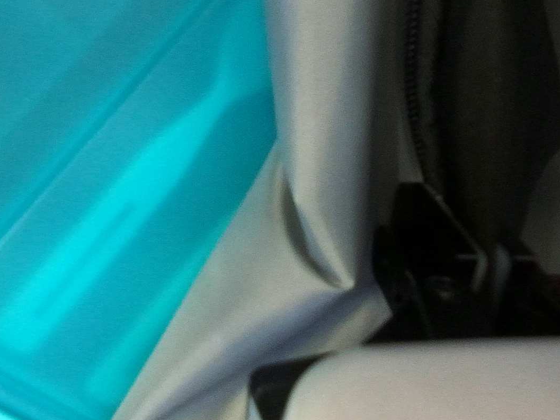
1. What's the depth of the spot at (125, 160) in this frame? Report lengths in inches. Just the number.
5.7
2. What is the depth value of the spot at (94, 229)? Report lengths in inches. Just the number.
5.6
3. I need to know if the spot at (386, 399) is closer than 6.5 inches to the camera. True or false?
true
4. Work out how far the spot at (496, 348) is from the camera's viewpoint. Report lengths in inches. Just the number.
3.7
